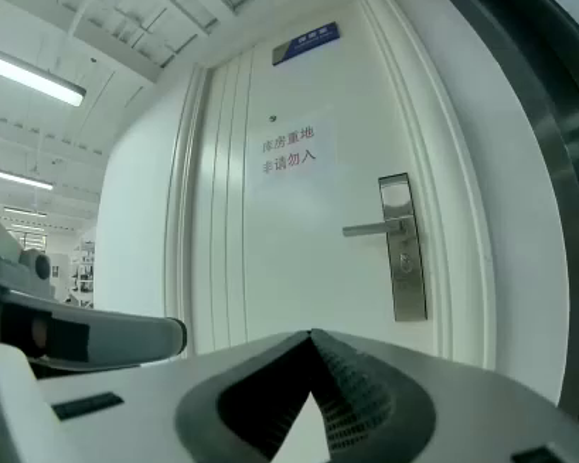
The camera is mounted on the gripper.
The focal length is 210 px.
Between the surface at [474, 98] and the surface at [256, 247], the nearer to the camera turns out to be the surface at [474, 98].
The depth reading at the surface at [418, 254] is 40.9 centimeters.
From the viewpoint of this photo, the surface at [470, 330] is 30.7 centimeters away.
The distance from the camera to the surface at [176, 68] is 111.9 centimeters.
